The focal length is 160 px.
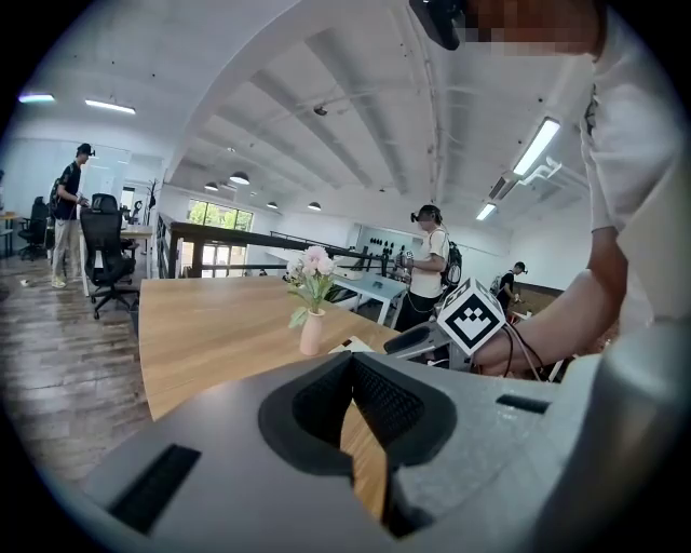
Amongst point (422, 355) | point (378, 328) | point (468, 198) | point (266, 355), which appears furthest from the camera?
point (468, 198)

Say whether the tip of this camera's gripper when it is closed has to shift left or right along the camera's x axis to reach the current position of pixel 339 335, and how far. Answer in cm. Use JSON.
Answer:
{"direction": "left", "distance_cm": 4.1}

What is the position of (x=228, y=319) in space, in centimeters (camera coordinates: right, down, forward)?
(-40.2, 15.5, 46.4)

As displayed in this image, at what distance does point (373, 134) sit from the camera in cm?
278.0

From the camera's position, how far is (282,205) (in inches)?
274.82

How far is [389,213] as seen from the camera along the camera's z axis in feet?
18.34

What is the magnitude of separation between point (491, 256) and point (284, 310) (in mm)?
6175

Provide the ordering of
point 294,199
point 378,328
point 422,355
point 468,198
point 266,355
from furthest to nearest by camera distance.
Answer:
1. point 294,199
2. point 468,198
3. point 378,328
4. point 266,355
5. point 422,355

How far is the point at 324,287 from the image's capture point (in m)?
0.44

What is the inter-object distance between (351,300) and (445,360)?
272.3 centimetres

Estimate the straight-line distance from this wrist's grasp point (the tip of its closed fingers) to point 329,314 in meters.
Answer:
0.64

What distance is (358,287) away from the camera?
1.47 metres

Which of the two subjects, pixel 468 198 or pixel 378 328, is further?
pixel 468 198

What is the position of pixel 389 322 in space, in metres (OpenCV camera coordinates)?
(0.677, 0.823, 2.610)

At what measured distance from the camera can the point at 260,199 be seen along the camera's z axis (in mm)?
6177

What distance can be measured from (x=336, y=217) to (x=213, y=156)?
491.4 centimetres

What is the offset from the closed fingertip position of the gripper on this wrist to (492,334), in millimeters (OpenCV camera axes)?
(169, 22, 45)

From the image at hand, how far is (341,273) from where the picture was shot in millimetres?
1648

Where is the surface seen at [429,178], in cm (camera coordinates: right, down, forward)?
(230.7, -270.7, 401.9)

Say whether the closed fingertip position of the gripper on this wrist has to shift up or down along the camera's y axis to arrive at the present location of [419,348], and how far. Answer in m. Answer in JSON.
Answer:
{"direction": "down", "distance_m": 0.058}

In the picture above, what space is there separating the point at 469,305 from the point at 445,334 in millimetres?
58

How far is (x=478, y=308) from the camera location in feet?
0.55

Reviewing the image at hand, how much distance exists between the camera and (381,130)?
275.3 cm

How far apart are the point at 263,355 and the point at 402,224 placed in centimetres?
584.4

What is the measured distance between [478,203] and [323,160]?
5.02 meters

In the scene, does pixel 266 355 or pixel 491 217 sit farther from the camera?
pixel 491 217

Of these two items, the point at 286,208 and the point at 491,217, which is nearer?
the point at 491,217
